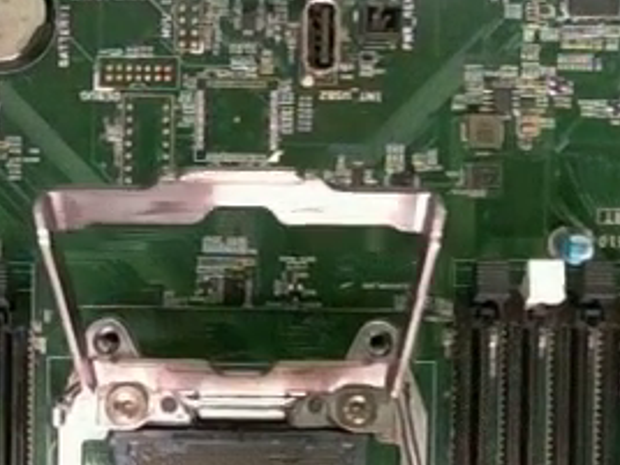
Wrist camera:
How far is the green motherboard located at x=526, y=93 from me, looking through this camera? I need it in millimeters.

193 mm

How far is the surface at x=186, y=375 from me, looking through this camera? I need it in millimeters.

180 mm

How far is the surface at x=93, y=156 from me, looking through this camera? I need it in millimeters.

187 mm

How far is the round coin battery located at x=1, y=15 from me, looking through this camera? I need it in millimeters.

180 mm

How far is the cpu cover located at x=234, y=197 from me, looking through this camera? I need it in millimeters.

135 mm

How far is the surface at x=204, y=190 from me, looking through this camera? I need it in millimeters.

134 mm

